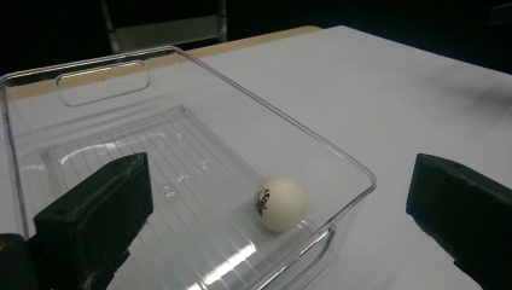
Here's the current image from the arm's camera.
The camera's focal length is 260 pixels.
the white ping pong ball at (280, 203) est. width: 3.8 cm
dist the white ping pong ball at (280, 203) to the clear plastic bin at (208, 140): 13.8 cm
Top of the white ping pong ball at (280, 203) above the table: 4.6 cm
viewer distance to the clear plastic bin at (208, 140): 29.1 cm
